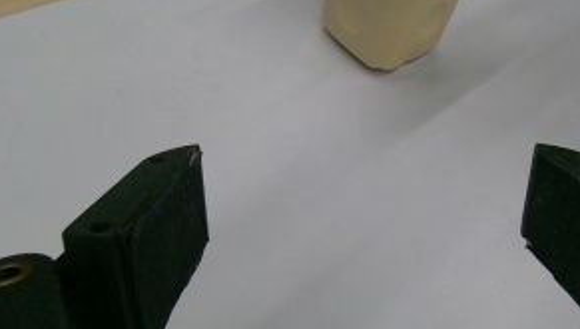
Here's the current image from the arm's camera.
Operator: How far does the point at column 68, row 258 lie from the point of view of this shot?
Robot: Its depth is about 7.2 cm.
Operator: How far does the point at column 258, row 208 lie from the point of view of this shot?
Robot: Its depth is about 26.7 cm.
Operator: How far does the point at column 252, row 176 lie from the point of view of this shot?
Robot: Its depth is about 27.9 cm.
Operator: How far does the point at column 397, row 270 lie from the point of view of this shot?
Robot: Its depth is about 24.8 cm.
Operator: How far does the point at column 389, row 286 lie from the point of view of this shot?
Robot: Its depth is about 24.3 cm.
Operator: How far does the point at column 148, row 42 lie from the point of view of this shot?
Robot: Its depth is about 34.3 cm.
